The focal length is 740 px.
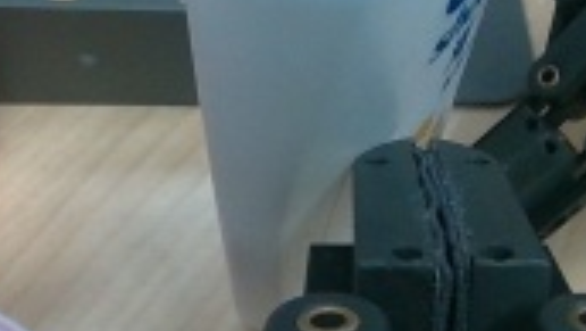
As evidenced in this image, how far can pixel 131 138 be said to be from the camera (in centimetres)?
21.6

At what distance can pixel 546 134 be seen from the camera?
160mm

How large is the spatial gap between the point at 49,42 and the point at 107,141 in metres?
0.032

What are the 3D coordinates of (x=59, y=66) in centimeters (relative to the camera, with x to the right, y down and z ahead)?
(-6.3, -2.7, 20.8)

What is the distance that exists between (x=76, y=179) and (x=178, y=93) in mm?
37

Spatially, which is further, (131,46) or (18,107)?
(18,107)

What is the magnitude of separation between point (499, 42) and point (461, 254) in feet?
0.547

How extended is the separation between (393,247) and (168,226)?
0.127 meters

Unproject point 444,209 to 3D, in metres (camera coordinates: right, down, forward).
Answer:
(0.019, 0.006, 0.093)

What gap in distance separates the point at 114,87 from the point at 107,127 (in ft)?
0.039

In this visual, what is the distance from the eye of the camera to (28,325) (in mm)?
187

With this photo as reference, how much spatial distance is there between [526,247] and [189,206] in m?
0.136

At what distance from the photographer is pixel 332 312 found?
0.076m

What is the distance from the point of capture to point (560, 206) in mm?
164

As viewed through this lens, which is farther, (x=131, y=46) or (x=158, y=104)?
(x=158, y=104)

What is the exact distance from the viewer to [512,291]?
7.8 centimetres

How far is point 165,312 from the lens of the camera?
18.9cm

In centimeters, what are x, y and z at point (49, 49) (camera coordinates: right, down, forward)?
(-6.4, -3.1, 20.2)

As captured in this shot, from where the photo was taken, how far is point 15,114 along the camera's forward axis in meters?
0.221

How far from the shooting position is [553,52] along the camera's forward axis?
0.164 meters
